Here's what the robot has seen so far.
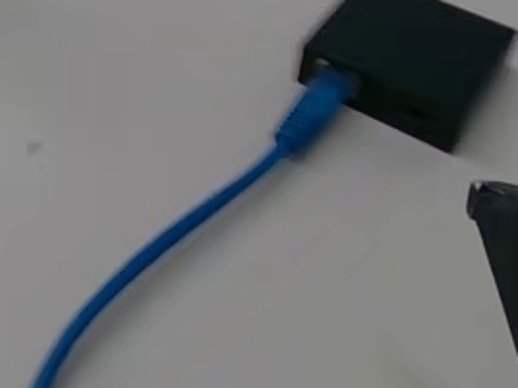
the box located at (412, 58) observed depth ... 9 inches
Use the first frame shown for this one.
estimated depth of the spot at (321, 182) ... 8 inches
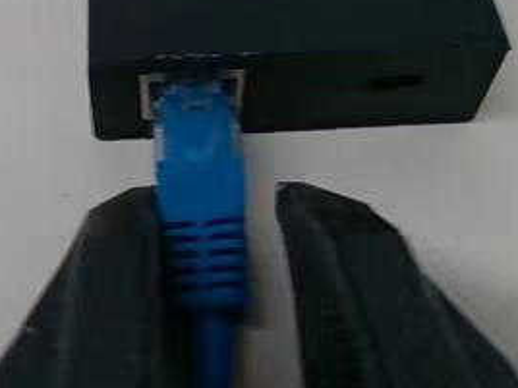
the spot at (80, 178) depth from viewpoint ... 4 inches
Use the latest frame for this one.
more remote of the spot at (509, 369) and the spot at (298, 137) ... the spot at (298, 137)
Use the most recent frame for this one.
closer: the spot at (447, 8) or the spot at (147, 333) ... the spot at (147, 333)
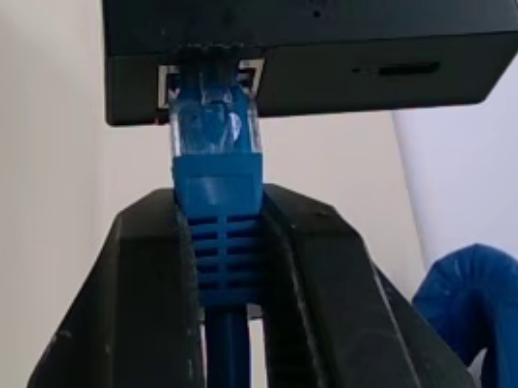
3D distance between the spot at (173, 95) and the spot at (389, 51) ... 1 inch
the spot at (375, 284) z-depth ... 3 inches
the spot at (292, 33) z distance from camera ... 4 inches
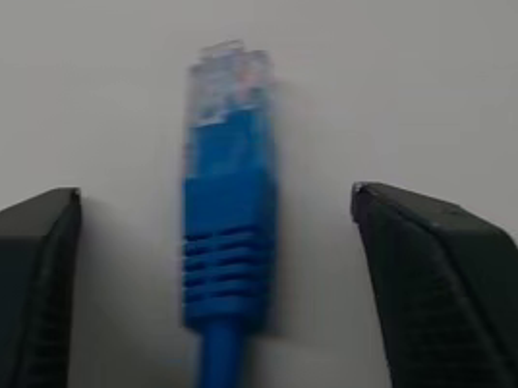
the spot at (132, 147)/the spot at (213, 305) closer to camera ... the spot at (213, 305)
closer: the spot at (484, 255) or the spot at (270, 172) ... the spot at (484, 255)
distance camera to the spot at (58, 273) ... 3 inches
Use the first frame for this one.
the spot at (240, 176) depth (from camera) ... 8 inches
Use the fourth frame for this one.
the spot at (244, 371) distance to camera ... 4 inches
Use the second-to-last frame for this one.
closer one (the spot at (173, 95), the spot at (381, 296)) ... the spot at (381, 296)
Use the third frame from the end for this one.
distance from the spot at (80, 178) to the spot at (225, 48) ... 1 inch
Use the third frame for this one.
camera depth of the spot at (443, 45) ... 4 inches
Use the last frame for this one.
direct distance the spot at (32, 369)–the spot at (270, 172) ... 2 inches
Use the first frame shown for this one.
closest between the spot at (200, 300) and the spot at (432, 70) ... the spot at (200, 300)
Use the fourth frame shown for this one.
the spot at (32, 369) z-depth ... 3 inches
